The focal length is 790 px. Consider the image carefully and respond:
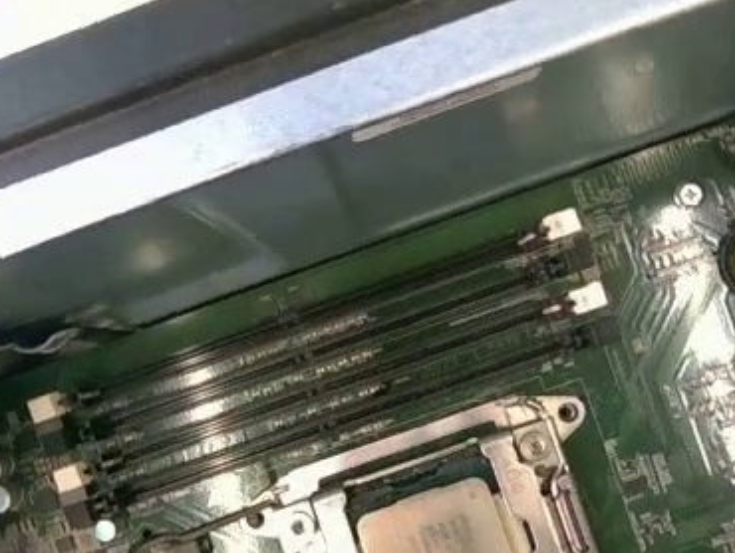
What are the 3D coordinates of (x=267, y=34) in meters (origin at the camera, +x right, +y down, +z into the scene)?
(-0.010, -0.023, 0.079)

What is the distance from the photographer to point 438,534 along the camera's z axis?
21.1 cm

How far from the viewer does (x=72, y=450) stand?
0.215 m

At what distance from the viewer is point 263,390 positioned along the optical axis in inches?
8.82

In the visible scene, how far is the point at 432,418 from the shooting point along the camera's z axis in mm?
221

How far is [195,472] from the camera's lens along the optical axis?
0.223 metres

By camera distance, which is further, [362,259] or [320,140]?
[362,259]

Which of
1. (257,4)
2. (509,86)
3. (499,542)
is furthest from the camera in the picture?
(499,542)

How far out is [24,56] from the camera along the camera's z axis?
0.080 meters

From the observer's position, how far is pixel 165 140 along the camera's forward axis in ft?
0.261

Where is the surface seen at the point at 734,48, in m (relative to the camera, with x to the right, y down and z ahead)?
(0.069, -0.043, 0.152)

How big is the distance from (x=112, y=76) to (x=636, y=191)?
178 mm

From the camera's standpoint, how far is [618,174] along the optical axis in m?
0.226

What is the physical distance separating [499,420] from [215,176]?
0.157m

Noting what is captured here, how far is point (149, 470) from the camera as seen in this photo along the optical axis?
0.731ft

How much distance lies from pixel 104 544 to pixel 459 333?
0.119 meters

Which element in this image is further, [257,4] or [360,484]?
[360,484]

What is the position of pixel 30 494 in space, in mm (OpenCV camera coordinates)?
(-99, 64, 226)

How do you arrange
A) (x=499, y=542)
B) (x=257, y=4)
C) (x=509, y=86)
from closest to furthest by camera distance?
(x=257, y=4)
(x=509, y=86)
(x=499, y=542)

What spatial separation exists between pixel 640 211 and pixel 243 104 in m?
0.171

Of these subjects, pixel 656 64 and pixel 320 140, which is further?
pixel 656 64

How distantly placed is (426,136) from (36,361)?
143 mm

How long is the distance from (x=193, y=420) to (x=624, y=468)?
123 millimetres
